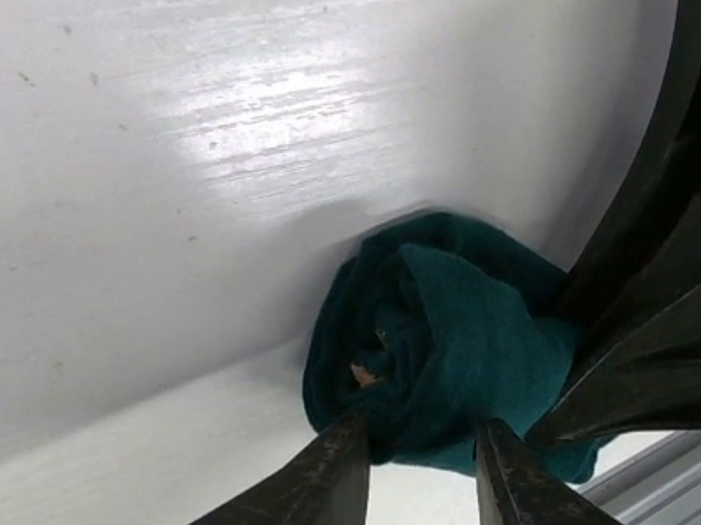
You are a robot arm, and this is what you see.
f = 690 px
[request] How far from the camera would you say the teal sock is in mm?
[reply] 141 millimeters
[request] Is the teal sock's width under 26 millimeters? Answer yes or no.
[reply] no
